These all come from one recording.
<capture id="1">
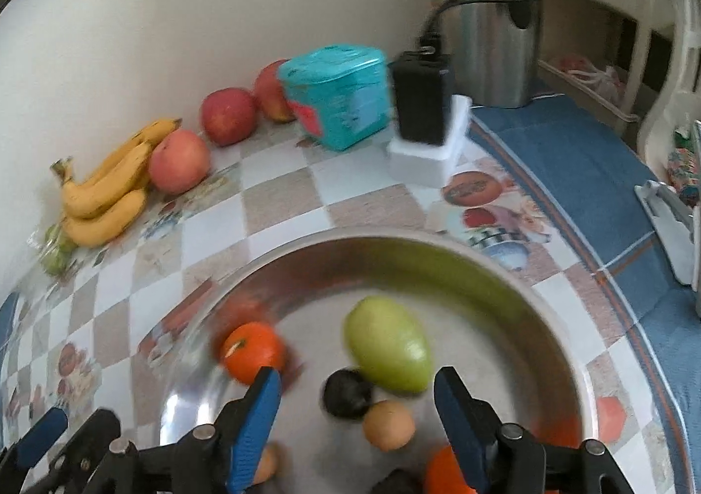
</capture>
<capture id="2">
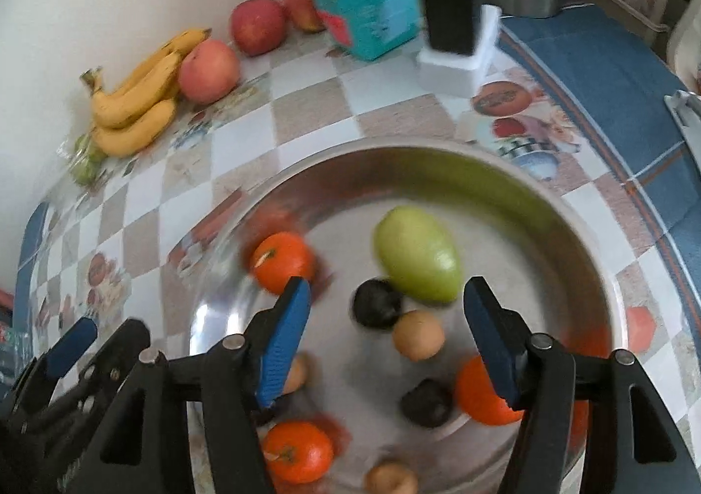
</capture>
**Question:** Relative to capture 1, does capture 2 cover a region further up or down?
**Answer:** down

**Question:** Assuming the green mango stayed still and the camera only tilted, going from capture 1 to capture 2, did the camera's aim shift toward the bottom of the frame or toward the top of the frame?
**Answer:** toward the bottom of the frame

